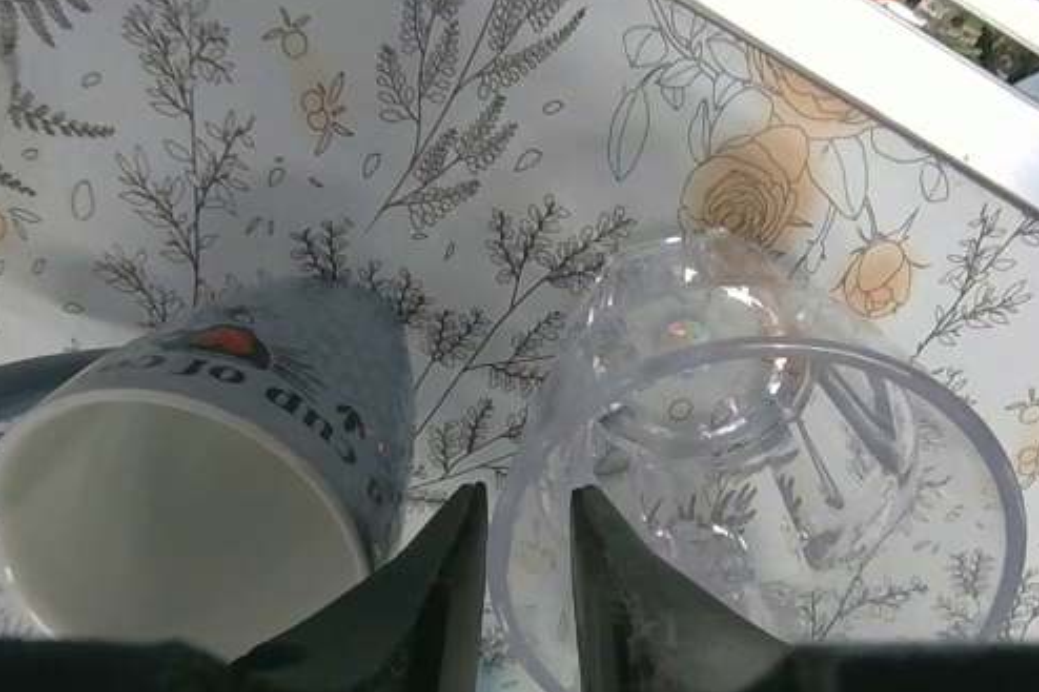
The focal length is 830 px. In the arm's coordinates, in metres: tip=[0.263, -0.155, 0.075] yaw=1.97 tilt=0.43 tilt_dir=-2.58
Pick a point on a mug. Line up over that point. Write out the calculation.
Mug: pixel (196, 482)
Spot straight below the gripper: (551, 363)
Error right in the picture ≈ -0.067 m
Error up in the picture ≈ -0.004 m
Picture right, in the arm's axes = (cos(yaw), sin(yaw)) = (cos(1.97), sin(1.97)) = (-0.389, 0.921)
Picture up, in the arm's axes = (-sin(yaw), cos(yaw)) = (-0.921, -0.389)
Move = error right * picture right + error up * picture up = -0.067 * (-0.389, 0.921) + (-0.004) * (-0.921, -0.389) = (0.030, -0.060) m
Goal = tip + move = (0.263, -0.155) + (0.030, -0.060) = (0.293, -0.215) m
Length of the move = sqrt(0.030^2 + (-0.060)^2) = 0.067 m
Already lined up (within 0.02 m)? 0.067 >= 0.02, so no
